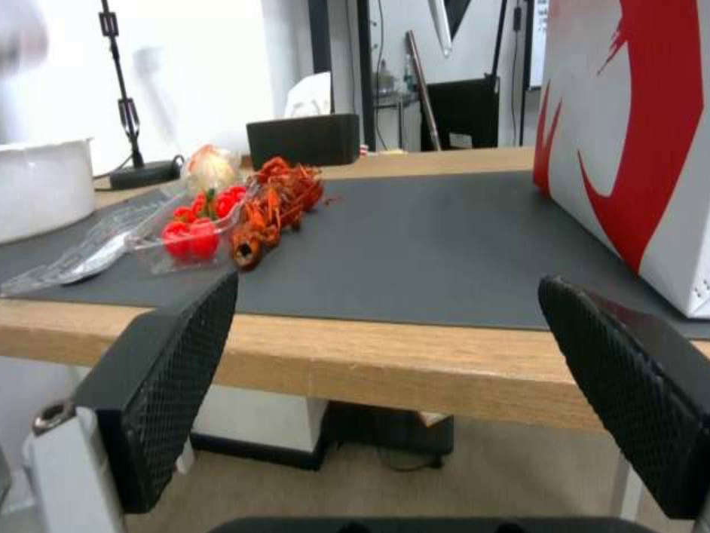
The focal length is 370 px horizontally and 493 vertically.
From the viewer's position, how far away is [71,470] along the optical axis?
2.37 inches

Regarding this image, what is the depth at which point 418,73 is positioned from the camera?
2.580 metres

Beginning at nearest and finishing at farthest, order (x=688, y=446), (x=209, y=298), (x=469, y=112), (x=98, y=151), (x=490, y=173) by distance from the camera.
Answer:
(x=688, y=446)
(x=209, y=298)
(x=490, y=173)
(x=98, y=151)
(x=469, y=112)

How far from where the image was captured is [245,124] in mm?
879

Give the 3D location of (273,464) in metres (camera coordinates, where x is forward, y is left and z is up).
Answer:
(1.212, 0.269, -0.490)

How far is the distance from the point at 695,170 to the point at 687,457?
0.181 meters

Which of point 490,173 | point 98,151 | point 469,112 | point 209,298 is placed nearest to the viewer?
point 209,298

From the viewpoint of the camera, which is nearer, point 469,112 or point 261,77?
point 261,77

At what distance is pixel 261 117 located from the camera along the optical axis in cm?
87.1

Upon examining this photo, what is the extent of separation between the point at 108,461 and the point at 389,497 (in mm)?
1122

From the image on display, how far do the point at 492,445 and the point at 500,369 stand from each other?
112.7 centimetres

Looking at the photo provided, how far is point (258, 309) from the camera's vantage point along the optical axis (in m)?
0.268

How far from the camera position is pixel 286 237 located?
397 millimetres

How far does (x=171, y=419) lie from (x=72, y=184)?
1.964 feet

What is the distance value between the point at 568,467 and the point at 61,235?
1290 mm

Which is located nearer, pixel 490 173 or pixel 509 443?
pixel 490 173

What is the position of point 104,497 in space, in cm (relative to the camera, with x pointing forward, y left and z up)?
(6.0, 4.1, -2.9)

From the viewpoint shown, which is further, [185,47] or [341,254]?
[185,47]

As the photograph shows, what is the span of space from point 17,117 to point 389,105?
4.699 feet

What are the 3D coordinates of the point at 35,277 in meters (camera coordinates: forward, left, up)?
(0.355, 0.310, -0.008)

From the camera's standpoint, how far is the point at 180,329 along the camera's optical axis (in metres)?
0.087

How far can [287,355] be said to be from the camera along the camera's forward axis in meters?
0.218

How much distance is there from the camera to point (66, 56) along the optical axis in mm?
1005
